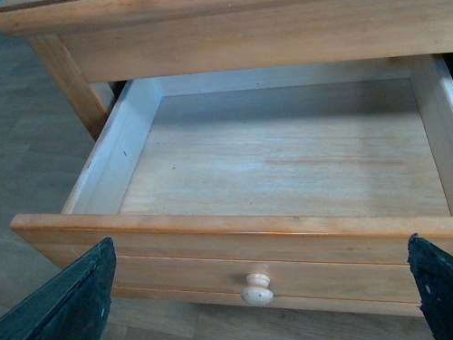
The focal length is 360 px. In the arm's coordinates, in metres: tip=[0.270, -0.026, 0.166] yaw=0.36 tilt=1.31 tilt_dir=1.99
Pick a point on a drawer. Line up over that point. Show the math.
Drawer: pixel (297, 175)
Spot straight below the gripper: below the image
Error right in the image ≈ 0.024 m
Error up in the image ≈ 0.210 m
Image right, in the arm's axes = (cos(yaw), sin(yaw)) = (cos(0.36), sin(0.36)) = (0.936, 0.352)
Image up, in the arm's axes = (-sin(yaw), cos(yaw)) = (-0.352, 0.936)
Move = error right × image right + error up × image up = 0.024 × (0.936, 0.352) + 0.210 × (-0.352, 0.936) = (-0.051, 0.205) m
Target = tip + move = (0.270, -0.026) + (-0.051, 0.205) = (0.219, 0.179) m
Length of the move = √((-0.051)² + 0.205²) = 0.211 m
Lined up to begin with (within 0.02 m)? 0.211 ≥ 0.02, so no
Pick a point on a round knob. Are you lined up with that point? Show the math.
Round knob: pixel (255, 294)
Spot straight below the gripper: below the image
Error right in the image ≈ -0.022 m
Error up in the image ≈ 0.067 m
Image right, in the arm's axes = (cos(yaw), sin(yaw)) = (cos(0.36), sin(0.36)) = (0.936, 0.352)
Image up, in the arm's axes = (-sin(yaw), cos(yaw)) = (-0.352, 0.936)
Move = error right × image right + error up × image up = -0.022 × (0.936, 0.352) + 0.067 × (-0.352, 0.936) = (-0.044, 0.055) m
Target = tip + move = (0.270, -0.026) + (-0.044, 0.055) = (0.226, 0.029) m
Length of the move = √((-0.044)² + 0.055²) = 0.070 m
Lined up (within 0.02 m)? 0.070 ≥ 0.02, so no
